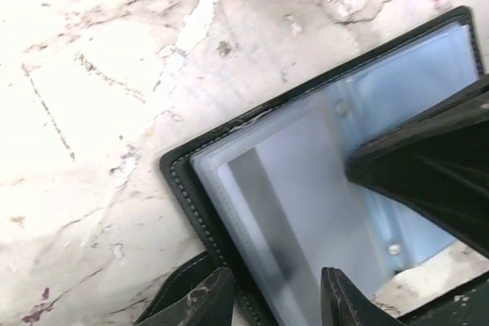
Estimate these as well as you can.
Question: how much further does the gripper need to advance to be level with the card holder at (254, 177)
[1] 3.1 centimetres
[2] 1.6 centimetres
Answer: [1] 3.1 centimetres

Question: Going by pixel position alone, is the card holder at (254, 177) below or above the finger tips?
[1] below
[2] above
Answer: [2] above

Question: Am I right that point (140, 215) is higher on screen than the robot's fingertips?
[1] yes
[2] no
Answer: [1] yes

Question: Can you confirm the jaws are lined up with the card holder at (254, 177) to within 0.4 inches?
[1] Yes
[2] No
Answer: [2] No

